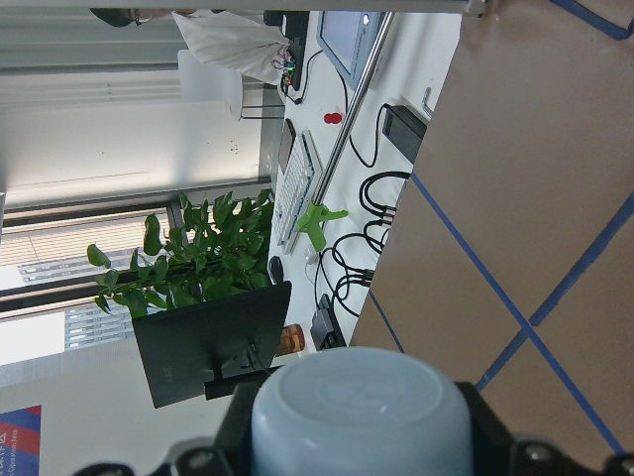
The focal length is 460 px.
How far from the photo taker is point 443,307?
1.864 feet

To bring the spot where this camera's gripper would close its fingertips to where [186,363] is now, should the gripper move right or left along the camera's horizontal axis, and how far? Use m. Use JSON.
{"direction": "left", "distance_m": 0.310}

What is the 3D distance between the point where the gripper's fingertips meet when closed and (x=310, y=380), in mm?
42

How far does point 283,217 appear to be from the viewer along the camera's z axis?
1326 mm

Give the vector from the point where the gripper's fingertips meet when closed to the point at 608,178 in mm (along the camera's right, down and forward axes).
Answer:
(203, -101, 181)

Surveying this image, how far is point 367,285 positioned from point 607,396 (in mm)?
516

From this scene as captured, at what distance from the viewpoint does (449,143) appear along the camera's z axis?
19.95 inches

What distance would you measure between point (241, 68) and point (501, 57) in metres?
1.16

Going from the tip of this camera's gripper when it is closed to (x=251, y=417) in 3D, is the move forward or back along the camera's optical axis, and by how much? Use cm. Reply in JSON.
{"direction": "back", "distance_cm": 2.6}

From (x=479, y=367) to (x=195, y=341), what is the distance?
0.64 m

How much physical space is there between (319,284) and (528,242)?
2.640 feet

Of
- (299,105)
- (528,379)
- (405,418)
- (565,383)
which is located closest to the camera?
(405,418)

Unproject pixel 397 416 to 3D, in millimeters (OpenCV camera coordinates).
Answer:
(19, 42, 109)

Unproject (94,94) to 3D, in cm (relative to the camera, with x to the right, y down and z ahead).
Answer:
(-155.1, -99.0, 317.8)

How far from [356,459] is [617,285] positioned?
330 millimetres

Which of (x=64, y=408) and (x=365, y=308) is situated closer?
(x=365, y=308)

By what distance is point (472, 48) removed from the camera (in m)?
0.45

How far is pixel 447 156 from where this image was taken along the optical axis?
1.681 ft

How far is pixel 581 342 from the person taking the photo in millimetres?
385

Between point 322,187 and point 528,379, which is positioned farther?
point 322,187

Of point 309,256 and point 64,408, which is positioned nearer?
point 309,256

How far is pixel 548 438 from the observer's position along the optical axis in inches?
17.22

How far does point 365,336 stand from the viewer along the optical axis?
80.2 cm

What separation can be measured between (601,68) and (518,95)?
0.08 m

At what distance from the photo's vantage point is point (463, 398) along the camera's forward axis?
12.6 cm

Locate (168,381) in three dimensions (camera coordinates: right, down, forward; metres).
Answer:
(-0.353, 0.336, 1.082)

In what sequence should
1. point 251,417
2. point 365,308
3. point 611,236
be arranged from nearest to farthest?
point 251,417, point 611,236, point 365,308
